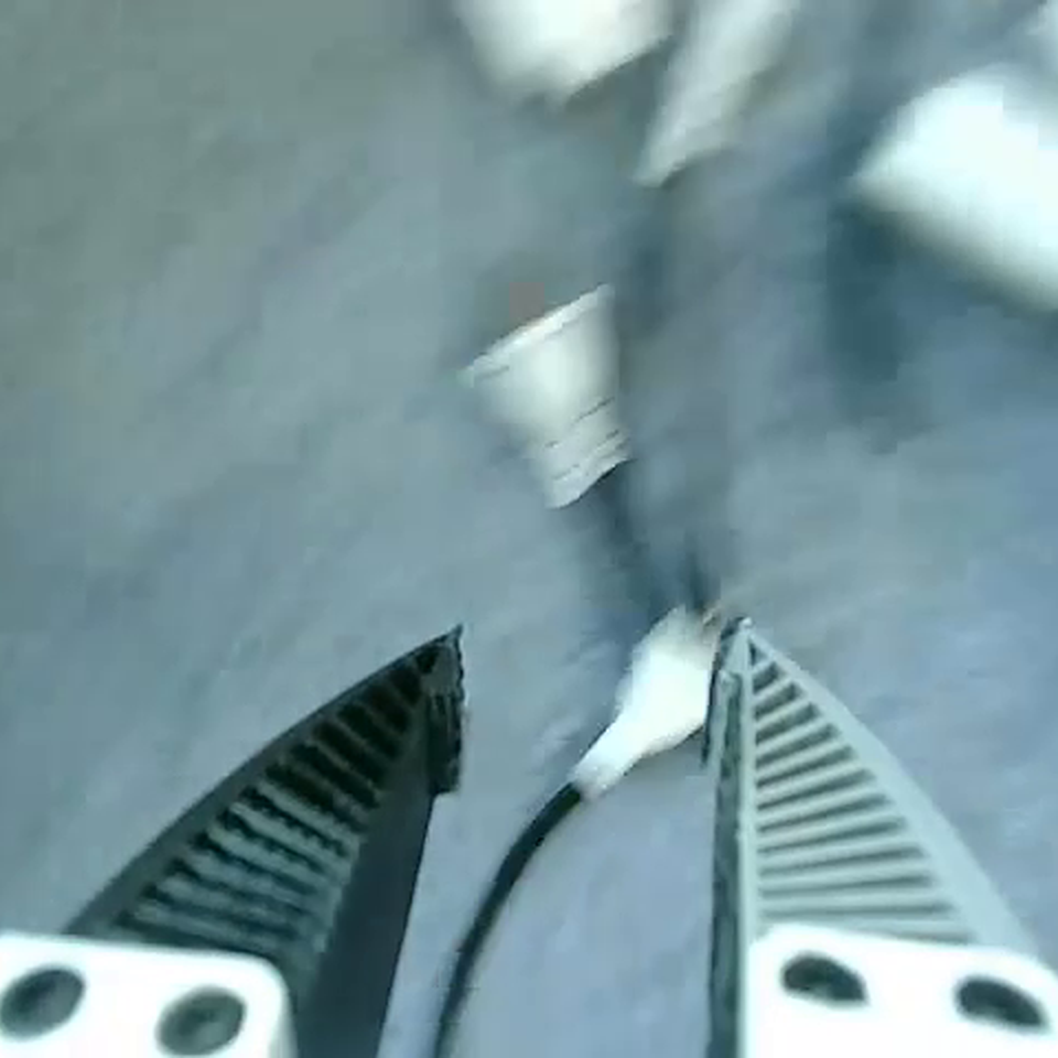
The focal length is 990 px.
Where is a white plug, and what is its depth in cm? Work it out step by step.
Position in the image: (653, 702)
Opposite edges: (622, 777), (705, 614)
Size in the image = √((705 - 622)² + (777 - 614)²) = 183 px
Actual size ≈ 4.8 cm
Depth = focal length × actual size / size in the image = 990 × 4.8 / 183 = 26.0 cm
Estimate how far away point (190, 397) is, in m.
0.270
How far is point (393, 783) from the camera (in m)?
0.108
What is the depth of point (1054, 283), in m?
0.228
